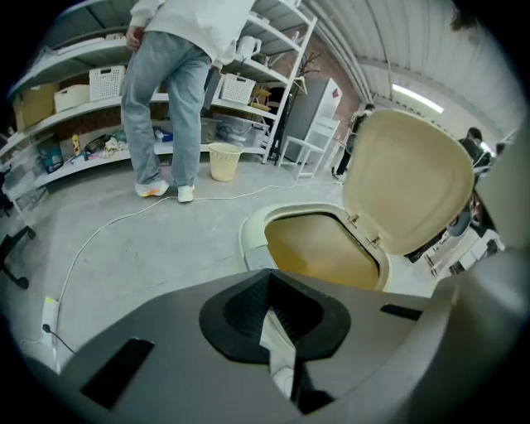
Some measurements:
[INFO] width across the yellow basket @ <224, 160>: 9 in.
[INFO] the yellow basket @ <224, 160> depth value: 34 in.
